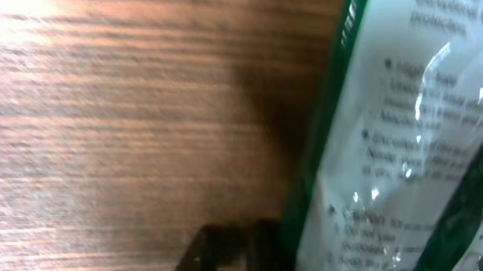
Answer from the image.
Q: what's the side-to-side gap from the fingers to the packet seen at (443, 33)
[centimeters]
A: Right 4.7 cm.
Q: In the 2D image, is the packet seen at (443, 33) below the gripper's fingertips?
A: No.
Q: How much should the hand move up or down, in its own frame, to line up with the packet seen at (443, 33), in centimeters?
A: Up 6.0 cm.
